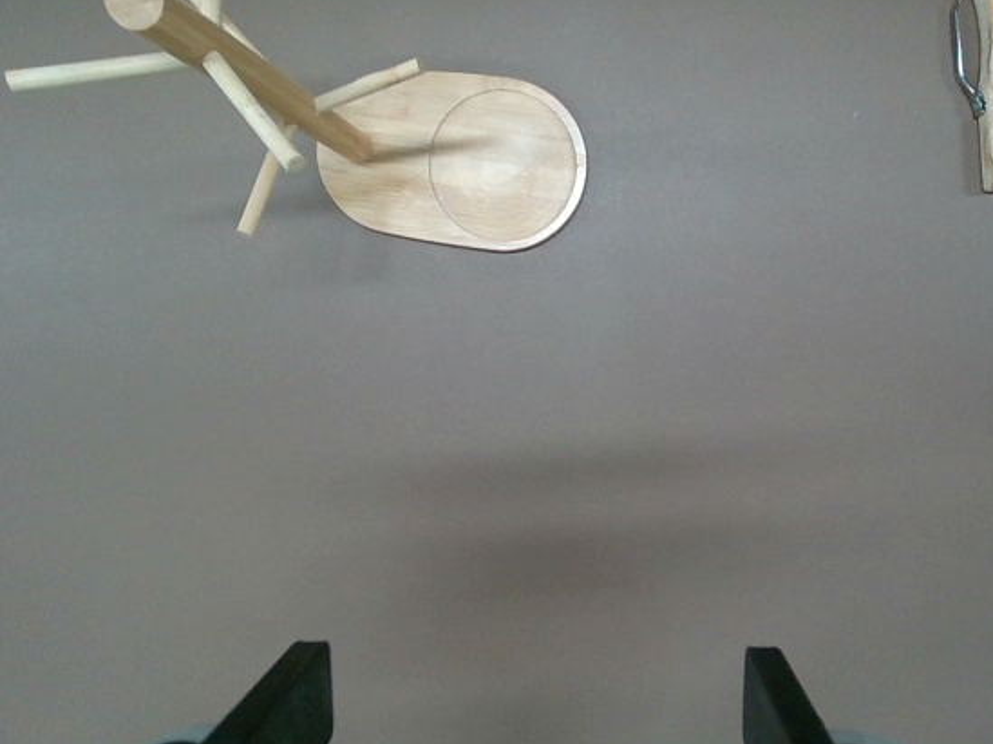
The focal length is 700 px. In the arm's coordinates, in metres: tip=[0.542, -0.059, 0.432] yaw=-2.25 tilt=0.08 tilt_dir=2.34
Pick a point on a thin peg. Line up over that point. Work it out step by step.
Thin peg: pixel (219, 69)
Going straight down, the gripper lands at: (577, 382)
Gap right in the image ≈ -0.158 m
Gap up in the image ≈ 0.187 m
Image right, in the arm's axes = (cos(yaw), sin(yaw)) = (cos(-2.25), sin(-2.25)) = (-0.628, -0.778)
Image up, in the arm's axes = (-sin(yaw), cos(yaw)) = (0.778, -0.628)
Move = gap right × image right + gap up × image up = -0.158 × (-0.628, -0.778) + 0.187 × (0.778, -0.628) = (0.245, 0.005) m
Goal = tip + move = (0.542, -0.059) + (0.245, 0.005) = (0.787, -0.054) m
Distance to move = √(0.245² + 0.005²) = 0.245 m
Lined up before the move (within 0.02 m)? 0.245 ≥ 0.02, so no
